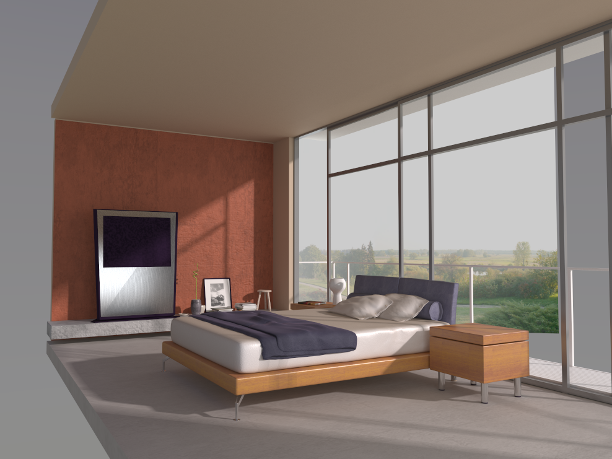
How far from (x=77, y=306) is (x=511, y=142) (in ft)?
71.2

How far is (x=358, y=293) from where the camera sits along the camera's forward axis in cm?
652

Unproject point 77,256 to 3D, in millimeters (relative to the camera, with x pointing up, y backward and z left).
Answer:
(-385, -7950, 3302)

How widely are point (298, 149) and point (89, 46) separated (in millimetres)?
4480

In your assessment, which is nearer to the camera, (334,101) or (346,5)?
(346,5)

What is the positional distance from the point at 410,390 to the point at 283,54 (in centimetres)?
338

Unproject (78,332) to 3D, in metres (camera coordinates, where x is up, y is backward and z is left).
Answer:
(-1.38, -7.38, 3.06)

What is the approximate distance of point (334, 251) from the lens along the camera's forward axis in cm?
2593

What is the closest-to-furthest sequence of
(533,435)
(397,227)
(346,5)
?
(533,435) < (346,5) < (397,227)

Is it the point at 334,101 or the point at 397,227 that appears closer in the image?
the point at 334,101

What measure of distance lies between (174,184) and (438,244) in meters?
18.4

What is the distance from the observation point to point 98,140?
321 inches

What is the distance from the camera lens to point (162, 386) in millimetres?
5094

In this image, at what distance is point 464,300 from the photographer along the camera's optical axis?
24876 mm

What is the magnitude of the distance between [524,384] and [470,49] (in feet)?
10.5

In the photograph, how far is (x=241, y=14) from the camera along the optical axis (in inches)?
175

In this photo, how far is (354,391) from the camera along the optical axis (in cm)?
491

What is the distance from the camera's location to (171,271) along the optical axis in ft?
26.8

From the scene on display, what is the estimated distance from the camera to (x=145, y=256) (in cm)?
802

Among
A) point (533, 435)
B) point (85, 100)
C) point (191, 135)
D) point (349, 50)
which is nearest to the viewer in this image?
point (533, 435)

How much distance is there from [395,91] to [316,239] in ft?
64.4

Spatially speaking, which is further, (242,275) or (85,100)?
(242,275)

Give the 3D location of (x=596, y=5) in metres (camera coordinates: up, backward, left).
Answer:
(1.74, -4.27, -2.26)
